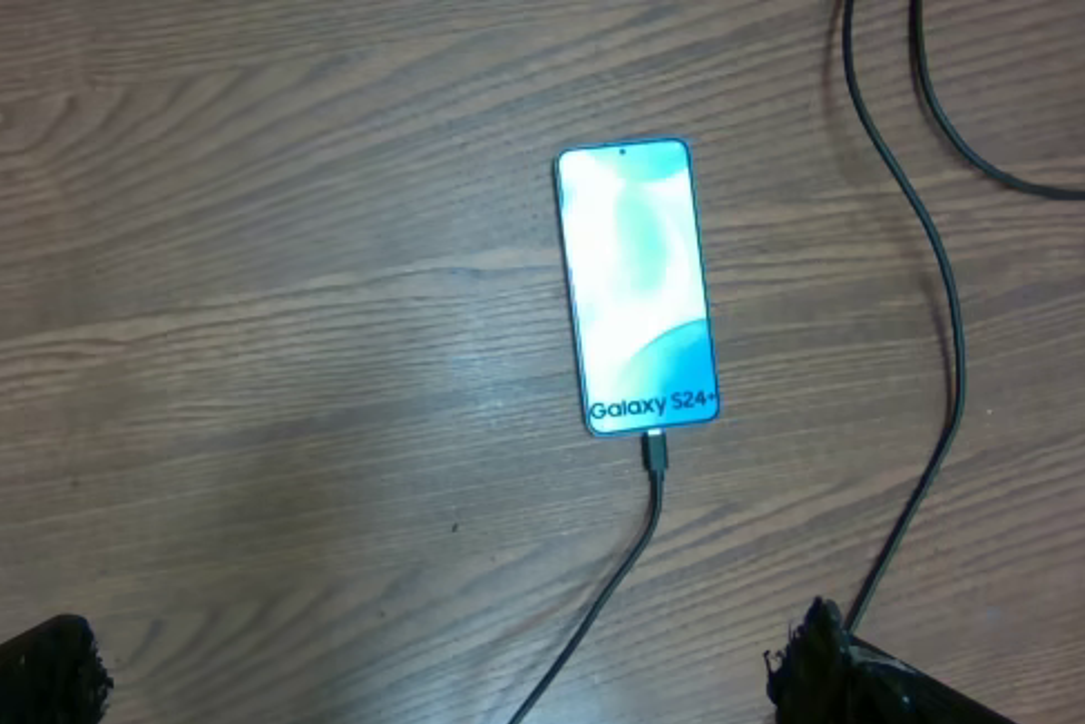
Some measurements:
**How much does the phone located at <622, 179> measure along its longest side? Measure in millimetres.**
Probably 158 mm.

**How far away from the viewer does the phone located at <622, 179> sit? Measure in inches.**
That's 15.6 in.

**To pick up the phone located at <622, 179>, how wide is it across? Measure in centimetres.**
Roughly 7.4 cm.

